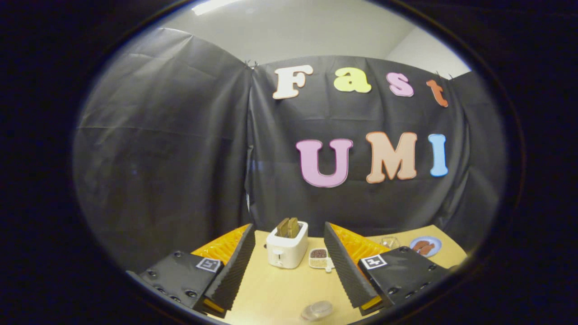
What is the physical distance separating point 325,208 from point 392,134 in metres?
0.62

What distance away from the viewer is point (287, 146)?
0.84 metres

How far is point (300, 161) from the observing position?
0.82 meters

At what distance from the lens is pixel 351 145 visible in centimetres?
75.6

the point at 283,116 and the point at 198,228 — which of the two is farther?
the point at 283,116

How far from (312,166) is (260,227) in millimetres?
554

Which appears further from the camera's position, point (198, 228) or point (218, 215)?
point (218, 215)

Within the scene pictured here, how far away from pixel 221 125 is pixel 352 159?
727 mm

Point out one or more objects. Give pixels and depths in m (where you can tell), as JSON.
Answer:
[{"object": "small white dish", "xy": [319, 257], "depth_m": 0.476}, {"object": "light wooden table", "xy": [280, 288]}, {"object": "white toaster", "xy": [286, 251], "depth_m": 0.413}, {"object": "clear round cup", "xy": [317, 311]}]

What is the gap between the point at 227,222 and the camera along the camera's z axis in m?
0.70

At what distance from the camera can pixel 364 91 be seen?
0.72 m

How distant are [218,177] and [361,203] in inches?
30.70

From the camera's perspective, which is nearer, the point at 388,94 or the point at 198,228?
the point at 198,228

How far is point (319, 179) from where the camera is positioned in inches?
31.35

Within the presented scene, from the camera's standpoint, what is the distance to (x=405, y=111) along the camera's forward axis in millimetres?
668

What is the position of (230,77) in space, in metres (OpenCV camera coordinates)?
(-0.390, -0.648, 0.693)

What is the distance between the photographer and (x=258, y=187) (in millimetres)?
874

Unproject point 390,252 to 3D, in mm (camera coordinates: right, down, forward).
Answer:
(63, 63, 64)
